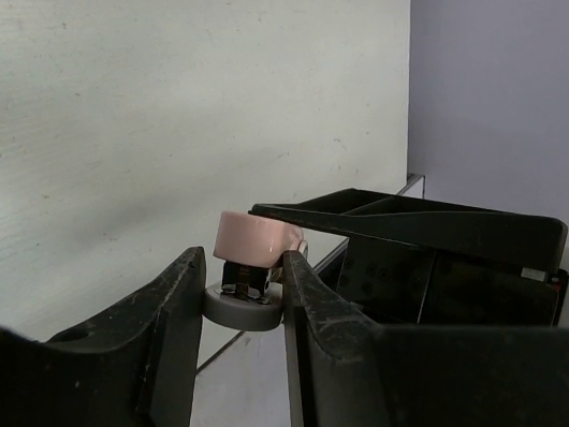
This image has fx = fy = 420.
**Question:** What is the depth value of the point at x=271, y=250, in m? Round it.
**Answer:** That's 0.14m.

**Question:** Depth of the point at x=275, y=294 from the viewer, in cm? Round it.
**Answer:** The camera is 14cm from the point at x=275, y=294.

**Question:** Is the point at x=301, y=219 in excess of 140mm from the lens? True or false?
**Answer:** true

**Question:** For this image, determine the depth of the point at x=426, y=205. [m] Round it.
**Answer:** 0.21m from the camera.

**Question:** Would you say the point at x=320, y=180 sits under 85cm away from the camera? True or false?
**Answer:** true

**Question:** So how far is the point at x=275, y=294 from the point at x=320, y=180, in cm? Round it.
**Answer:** That's roughly 37cm.

